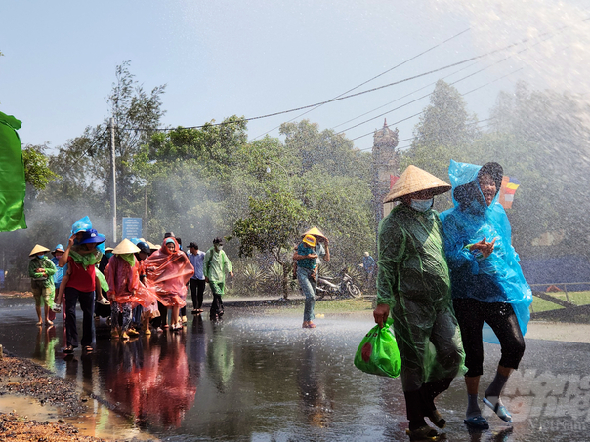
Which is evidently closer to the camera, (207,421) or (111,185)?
(207,421)

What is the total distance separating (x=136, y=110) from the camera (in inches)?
1591

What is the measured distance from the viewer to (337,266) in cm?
2394

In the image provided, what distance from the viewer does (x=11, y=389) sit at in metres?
6.44

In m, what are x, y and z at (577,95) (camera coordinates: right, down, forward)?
(8.90, -3.97, 19.77)

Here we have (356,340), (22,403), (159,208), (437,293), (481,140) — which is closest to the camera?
(437,293)

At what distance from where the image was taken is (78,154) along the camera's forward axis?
43773 mm

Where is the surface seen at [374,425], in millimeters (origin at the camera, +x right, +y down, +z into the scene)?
(600, 1546, 4737)

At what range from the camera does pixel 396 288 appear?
448 cm

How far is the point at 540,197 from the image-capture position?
22.6 metres

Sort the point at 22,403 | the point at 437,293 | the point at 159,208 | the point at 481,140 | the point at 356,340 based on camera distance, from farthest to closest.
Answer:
the point at 159,208 → the point at 481,140 → the point at 356,340 → the point at 22,403 → the point at 437,293

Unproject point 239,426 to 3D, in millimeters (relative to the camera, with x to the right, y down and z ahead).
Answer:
(-425, 1586, 4837)

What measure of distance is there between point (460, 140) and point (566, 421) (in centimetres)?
3031

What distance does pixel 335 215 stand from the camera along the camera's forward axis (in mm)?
22060

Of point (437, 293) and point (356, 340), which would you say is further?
point (356, 340)

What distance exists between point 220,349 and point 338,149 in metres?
54.2

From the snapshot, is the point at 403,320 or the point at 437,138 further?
the point at 437,138

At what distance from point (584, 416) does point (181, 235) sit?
3269 cm

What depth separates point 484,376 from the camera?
6.54 m

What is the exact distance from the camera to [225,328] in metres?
12.2

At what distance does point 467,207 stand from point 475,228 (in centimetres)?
18

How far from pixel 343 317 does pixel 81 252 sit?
21.2 feet

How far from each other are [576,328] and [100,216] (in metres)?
36.9
